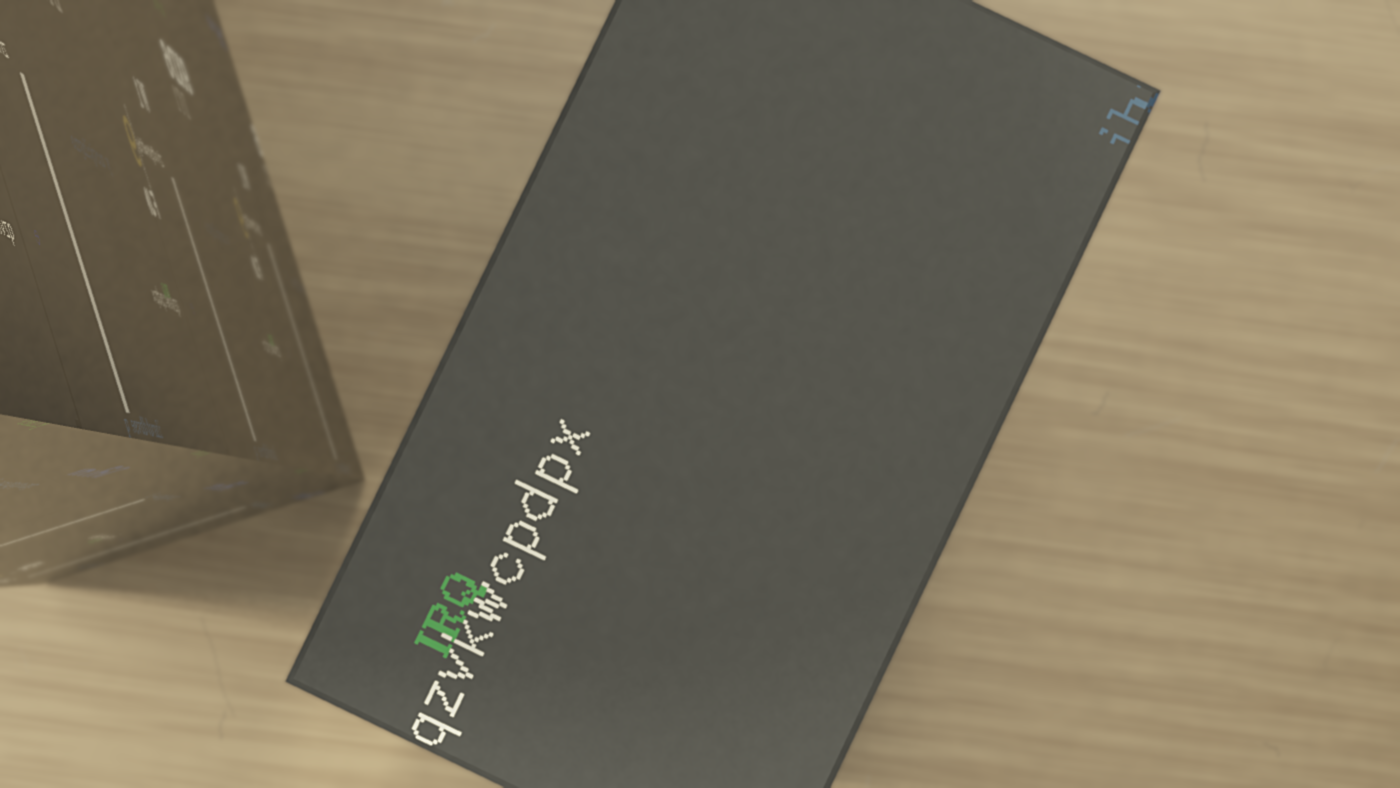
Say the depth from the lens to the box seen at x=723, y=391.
29.7 centimeters
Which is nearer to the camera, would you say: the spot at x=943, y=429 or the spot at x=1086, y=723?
the spot at x=943, y=429
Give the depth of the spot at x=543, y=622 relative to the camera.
29.5 centimeters
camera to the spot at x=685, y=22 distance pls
29.9 centimeters
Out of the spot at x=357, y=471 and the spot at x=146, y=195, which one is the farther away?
the spot at x=357, y=471
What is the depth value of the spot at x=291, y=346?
43.4 centimeters
